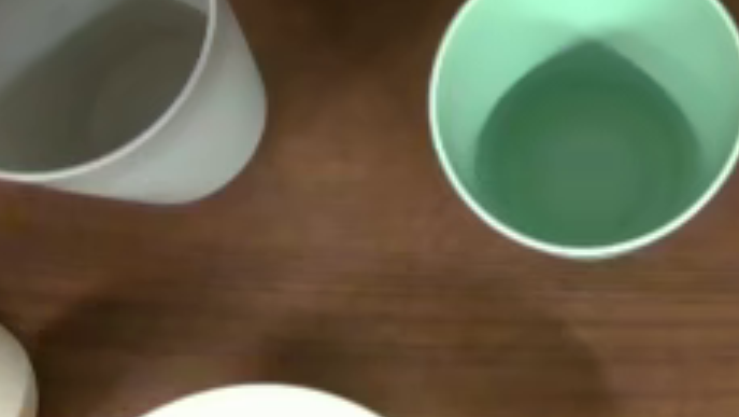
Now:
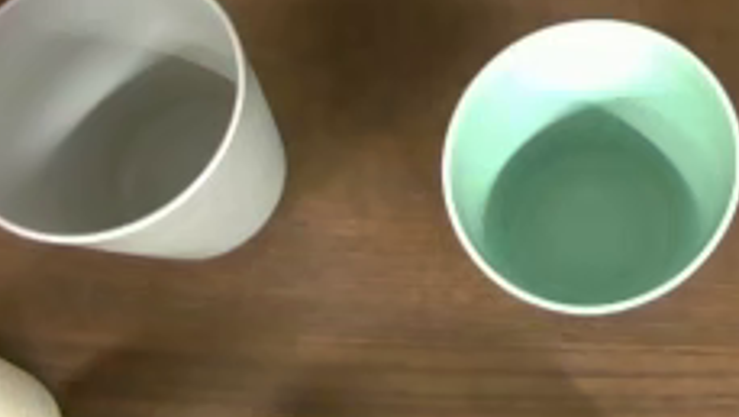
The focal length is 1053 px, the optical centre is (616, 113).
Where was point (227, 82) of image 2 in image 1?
[199, 13]
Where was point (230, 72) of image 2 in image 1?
[202, 3]
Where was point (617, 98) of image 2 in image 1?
[616, 31]
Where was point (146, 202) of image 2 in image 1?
[114, 138]
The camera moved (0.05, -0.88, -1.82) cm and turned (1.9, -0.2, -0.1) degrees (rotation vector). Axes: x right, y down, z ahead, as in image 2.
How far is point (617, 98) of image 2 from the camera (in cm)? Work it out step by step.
Match in image 1: (616, 31)
Lens distortion: small
Without the rotation = (616, 31) rotated by (-1.9, 0.2, 0.1) degrees = (620, 66)
Disparity in y = 66 − 98 = -32 px
Pixels from centre = 66 − 113 = -47 px
Depth = (focal length × move down − pixels from centre × move ahead) ÷ disparity = (1053 × (-0.88) − (-47) × (-1.82)) ÷ (-32) = (-926.64 − 85.54) ÷ (-32) = -1012.18 ÷ (-32) = 31.6 cm
